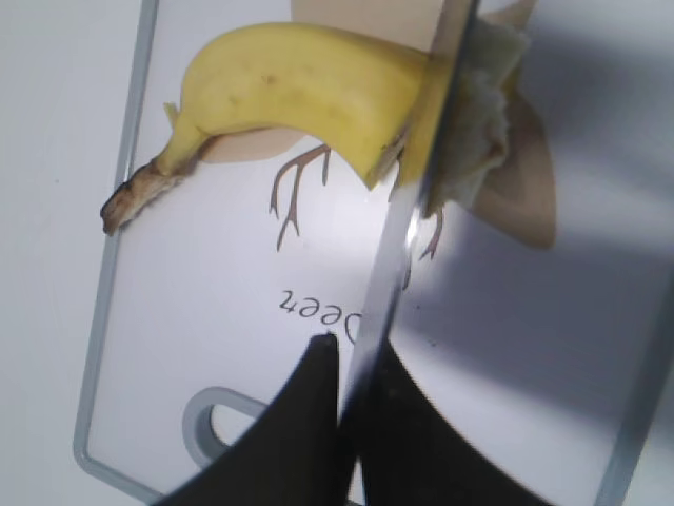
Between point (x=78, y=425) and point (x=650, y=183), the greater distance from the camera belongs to point (x=78, y=425).
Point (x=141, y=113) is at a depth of 230 mm.
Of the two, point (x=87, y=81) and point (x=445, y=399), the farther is point (x=87, y=81).
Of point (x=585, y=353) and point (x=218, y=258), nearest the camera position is point (x=585, y=353).
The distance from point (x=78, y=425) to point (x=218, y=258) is 121 mm.
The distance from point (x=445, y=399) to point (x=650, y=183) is 101 mm.
